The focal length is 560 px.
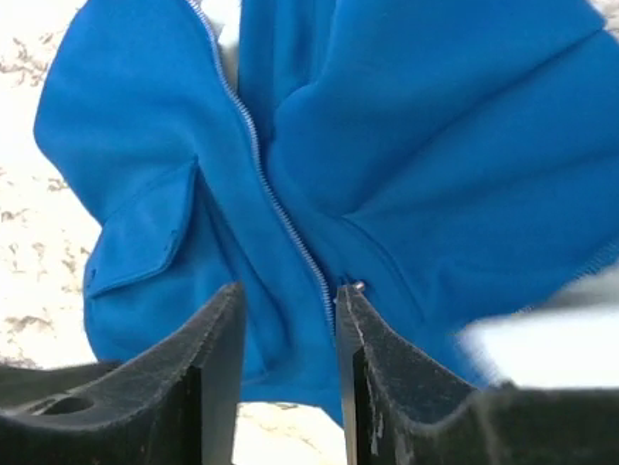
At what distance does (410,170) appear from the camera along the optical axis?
12.21 inches

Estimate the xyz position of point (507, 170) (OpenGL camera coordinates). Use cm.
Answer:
(11.0, 3.4, -30.8)

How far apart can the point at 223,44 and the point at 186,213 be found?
0.369 ft

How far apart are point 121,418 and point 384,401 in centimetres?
3.3

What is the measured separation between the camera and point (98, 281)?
0.44m

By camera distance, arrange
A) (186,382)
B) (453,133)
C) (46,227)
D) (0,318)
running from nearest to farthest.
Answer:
(186,382) → (453,133) → (46,227) → (0,318)

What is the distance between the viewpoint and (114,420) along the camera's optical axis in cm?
6.4

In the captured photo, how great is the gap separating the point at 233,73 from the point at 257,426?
0.29 metres

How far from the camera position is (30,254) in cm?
62.0

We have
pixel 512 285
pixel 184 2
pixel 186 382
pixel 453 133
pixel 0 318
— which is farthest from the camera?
pixel 0 318

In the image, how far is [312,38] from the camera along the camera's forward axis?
351 mm

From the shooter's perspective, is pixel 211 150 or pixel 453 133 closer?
pixel 453 133

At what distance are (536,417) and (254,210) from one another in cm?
33.4

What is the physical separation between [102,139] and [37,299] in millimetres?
299

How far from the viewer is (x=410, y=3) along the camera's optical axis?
0.809ft

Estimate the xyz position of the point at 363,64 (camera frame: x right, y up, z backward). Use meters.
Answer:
(0.024, 0.076, -0.249)

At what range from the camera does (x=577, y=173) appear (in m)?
0.30

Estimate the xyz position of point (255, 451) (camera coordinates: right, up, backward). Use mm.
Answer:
(-46, -186, -474)

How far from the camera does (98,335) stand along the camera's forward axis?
483mm

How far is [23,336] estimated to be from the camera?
2.092ft

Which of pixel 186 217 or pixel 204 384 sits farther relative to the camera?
pixel 186 217

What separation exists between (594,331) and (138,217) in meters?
0.31

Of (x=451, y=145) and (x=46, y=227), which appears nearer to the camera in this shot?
(x=451, y=145)
